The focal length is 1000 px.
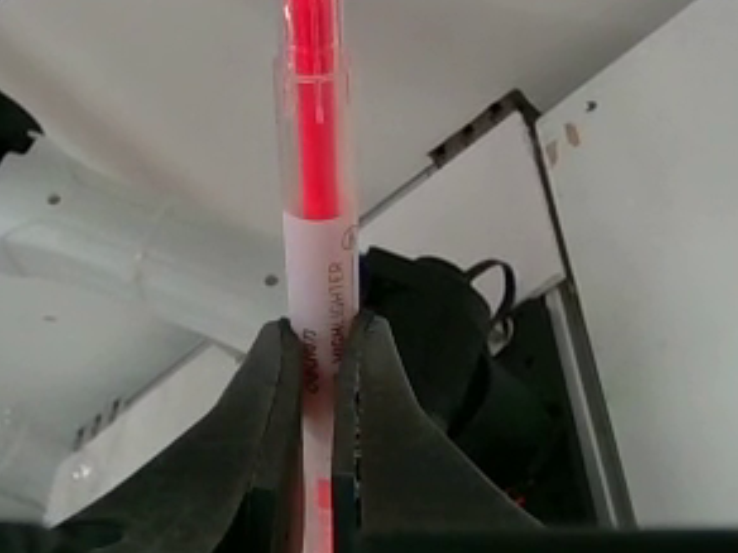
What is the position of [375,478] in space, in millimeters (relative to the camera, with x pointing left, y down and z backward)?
(-1, 17, -87)

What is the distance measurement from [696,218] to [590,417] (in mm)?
130

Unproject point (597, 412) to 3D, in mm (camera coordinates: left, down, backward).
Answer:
(-122, 72, -539)

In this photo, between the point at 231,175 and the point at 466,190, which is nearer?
the point at 466,190

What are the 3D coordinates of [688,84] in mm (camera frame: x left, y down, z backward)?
(-204, -123, -630)

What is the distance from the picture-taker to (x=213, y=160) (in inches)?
32.40

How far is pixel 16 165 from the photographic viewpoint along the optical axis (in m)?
0.491

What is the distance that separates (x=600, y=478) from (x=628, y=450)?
2.0cm

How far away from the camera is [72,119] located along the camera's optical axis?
2.624 ft

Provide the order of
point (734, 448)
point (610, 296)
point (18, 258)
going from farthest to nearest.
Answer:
point (610, 296) → point (18, 258) → point (734, 448)

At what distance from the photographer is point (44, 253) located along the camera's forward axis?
1.593ft

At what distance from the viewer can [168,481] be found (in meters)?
0.088

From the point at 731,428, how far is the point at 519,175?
0.286 m

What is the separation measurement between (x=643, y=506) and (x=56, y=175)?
0.327m

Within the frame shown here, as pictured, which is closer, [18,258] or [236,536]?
[236,536]

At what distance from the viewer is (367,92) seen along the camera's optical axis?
77.7cm

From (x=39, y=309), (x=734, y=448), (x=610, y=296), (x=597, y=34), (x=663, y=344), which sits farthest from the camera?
(x=39, y=309)

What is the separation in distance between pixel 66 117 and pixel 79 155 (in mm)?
37

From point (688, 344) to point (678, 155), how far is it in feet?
0.463

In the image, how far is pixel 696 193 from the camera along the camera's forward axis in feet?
1.877

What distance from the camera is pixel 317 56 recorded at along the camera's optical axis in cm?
11.7

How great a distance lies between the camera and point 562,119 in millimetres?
718

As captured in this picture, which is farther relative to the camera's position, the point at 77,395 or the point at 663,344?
the point at 77,395
